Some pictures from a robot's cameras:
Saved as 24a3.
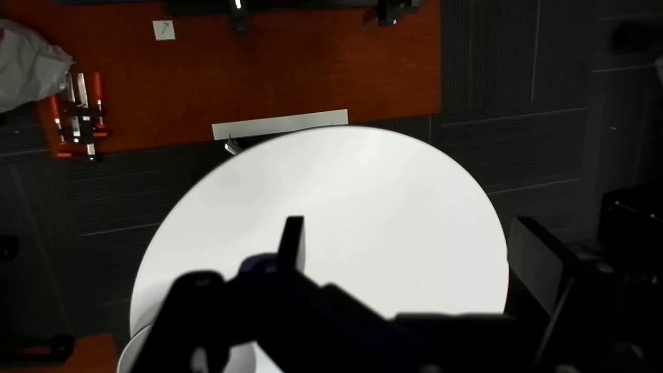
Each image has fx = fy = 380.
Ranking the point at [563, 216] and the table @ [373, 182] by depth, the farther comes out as the point at [563, 216].
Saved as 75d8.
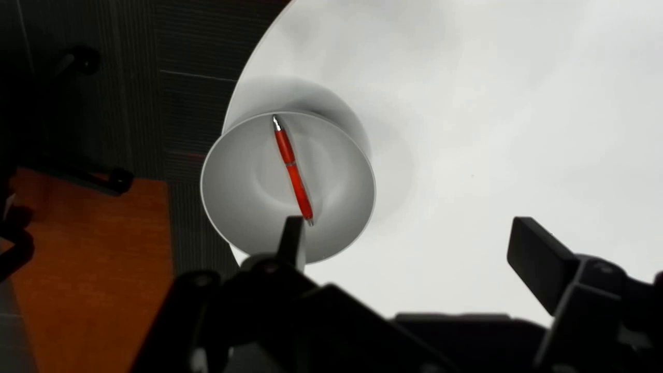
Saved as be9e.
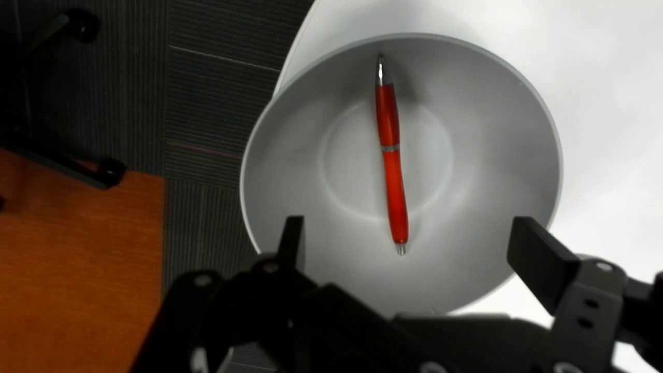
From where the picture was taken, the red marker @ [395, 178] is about 24.6 centimeters away.
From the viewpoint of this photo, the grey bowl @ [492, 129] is 23.3 centimeters away.
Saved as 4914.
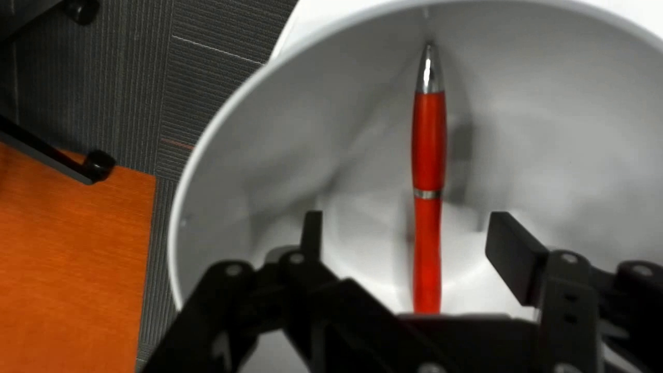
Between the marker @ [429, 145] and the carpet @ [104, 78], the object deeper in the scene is the carpet.
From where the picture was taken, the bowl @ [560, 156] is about 15.1 centimeters away.
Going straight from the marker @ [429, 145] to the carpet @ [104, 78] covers 94.9 centimeters.
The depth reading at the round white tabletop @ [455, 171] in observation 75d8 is 43.3 centimeters.
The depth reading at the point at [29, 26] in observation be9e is 88.2 centimeters.
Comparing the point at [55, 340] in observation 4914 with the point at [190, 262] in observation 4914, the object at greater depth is the point at [55, 340] in observation 4914.
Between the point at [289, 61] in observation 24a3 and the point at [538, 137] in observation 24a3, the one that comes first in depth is the point at [289, 61] in observation 24a3.
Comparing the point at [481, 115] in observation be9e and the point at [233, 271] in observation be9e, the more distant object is the point at [233, 271] in observation be9e.
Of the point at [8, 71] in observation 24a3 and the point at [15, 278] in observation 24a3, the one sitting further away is the point at [15, 278] in observation 24a3.
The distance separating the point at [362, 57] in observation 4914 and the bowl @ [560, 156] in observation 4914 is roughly 9.3 centimeters.
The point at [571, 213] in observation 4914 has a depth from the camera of 16.1 centimeters.
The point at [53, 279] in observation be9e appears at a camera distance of 120.2 centimeters.
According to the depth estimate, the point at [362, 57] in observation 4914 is 11.5 centimeters from the camera.
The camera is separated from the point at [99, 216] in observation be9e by 109.7 centimeters.
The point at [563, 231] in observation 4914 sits 16.6 centimeters from the camera.
